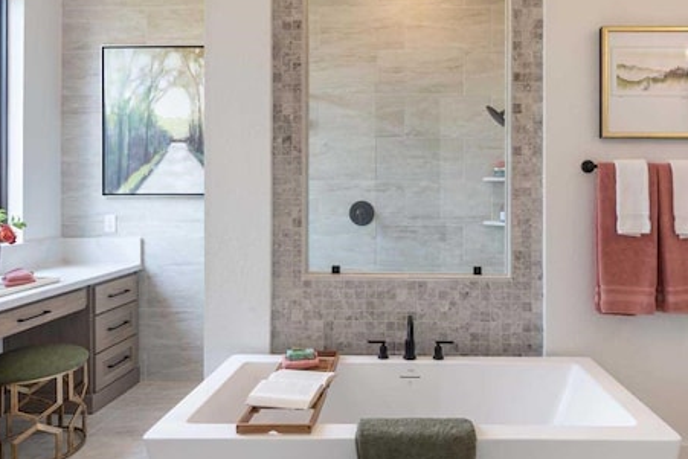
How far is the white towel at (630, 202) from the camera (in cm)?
240.2
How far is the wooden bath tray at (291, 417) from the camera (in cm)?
175.6
